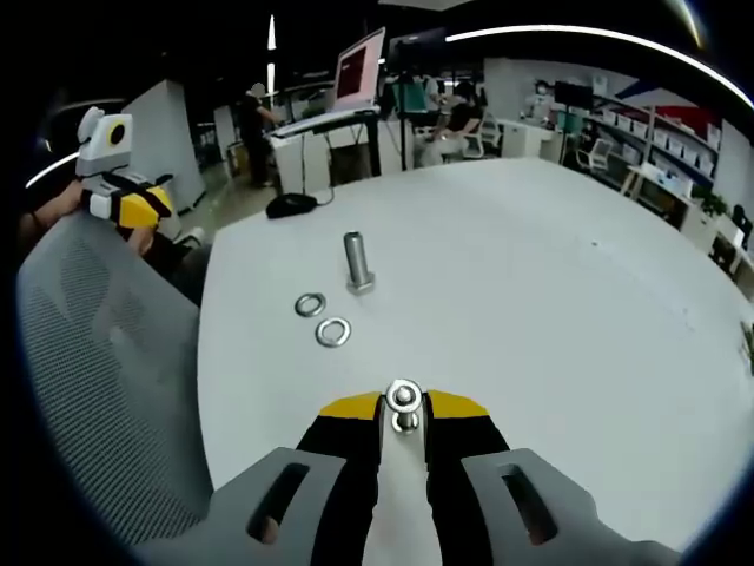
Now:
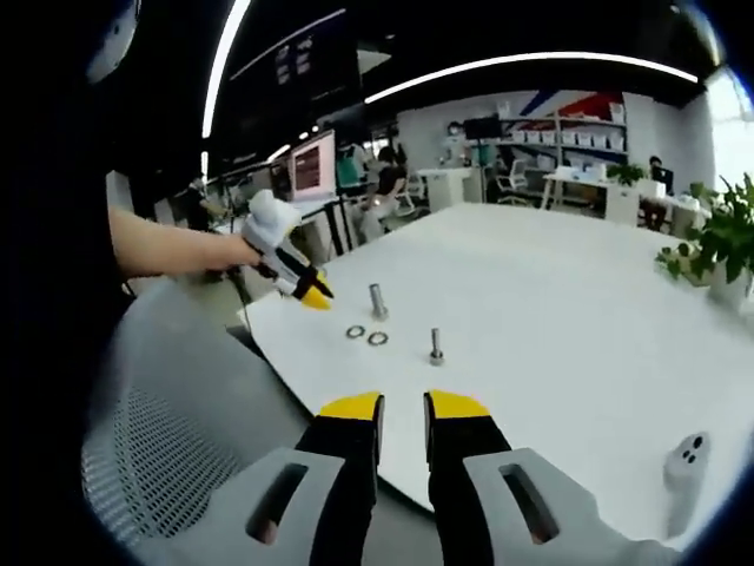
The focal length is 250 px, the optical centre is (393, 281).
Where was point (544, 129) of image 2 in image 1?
[637, 119]
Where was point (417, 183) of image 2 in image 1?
[493, 130]
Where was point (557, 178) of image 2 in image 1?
[641, 173]
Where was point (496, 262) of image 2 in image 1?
[573, 248]
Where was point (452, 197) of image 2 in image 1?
[526, 154]
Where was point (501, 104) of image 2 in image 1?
[597, 78]
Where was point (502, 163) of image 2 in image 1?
[586, 138]
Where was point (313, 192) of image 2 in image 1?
[352, 100]
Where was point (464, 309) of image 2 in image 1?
[504, 321]
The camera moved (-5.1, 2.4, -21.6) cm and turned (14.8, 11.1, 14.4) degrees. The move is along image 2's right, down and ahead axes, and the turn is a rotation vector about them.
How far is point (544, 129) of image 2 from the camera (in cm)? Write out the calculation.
In image 1: (637, 119)
Lens distortion: too large to triangulate
Depth by eye ≈ 379.0 cm
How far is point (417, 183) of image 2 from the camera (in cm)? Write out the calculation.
In image 1: (493, 130)
Lens distortion: too large to triangulate
Depth by eye ≈ 380.8 cm
